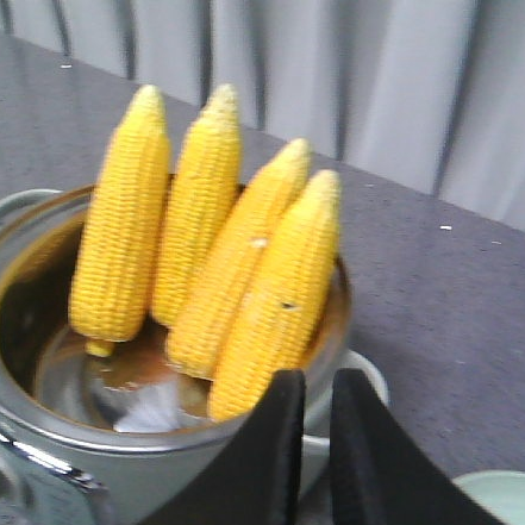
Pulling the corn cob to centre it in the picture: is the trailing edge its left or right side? left
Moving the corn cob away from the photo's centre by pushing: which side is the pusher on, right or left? right
